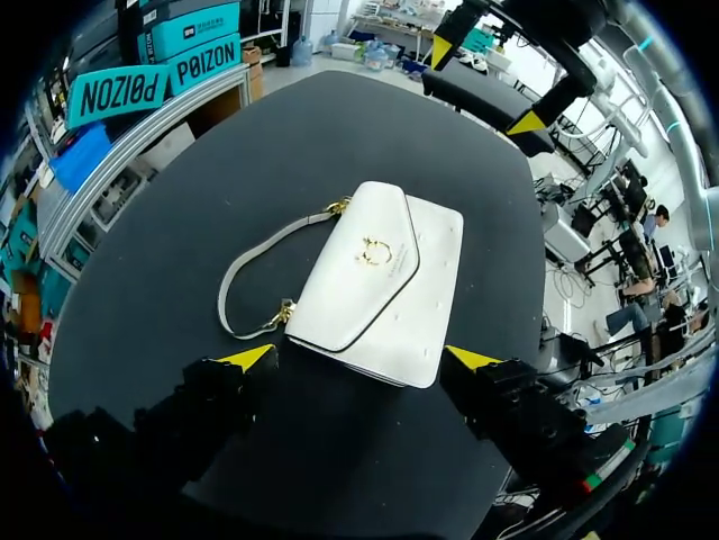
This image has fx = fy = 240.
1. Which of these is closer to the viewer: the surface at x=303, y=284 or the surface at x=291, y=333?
surface at x=291, y=333
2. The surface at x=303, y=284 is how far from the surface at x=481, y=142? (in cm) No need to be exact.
55
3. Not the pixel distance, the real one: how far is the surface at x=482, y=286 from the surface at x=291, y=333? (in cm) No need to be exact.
25
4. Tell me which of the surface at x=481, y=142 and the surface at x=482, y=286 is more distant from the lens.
surface at x=481, y=142
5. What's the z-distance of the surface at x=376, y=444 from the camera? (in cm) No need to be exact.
19
